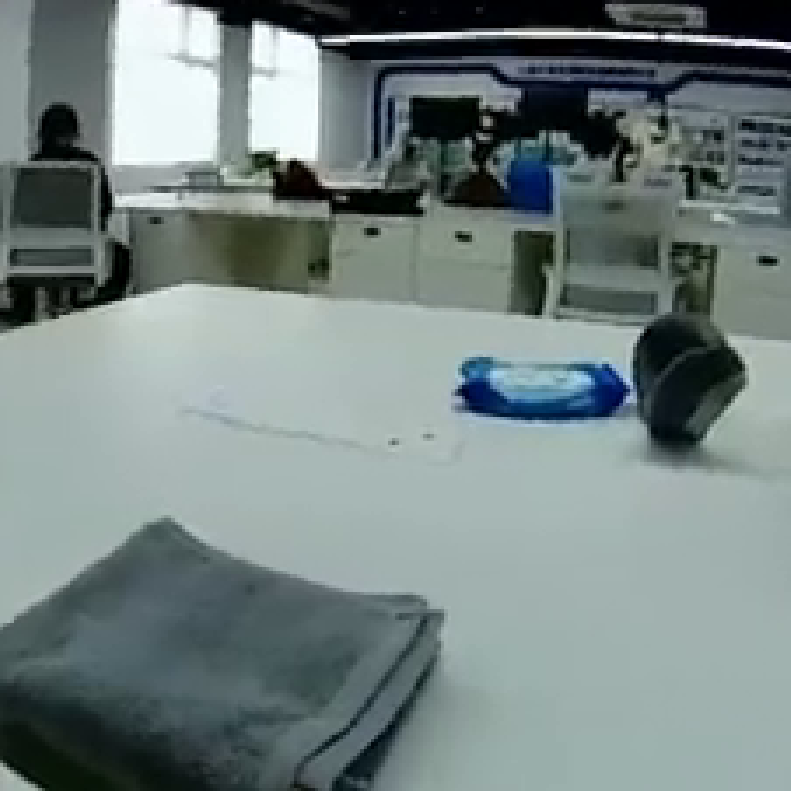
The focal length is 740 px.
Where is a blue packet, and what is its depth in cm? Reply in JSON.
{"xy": [495, 386], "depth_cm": 74.9}
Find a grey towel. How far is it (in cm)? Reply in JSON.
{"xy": [197, 694], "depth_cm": 27.4}
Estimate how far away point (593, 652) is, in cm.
36.3
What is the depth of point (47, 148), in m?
3.276
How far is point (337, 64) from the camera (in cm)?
577.8
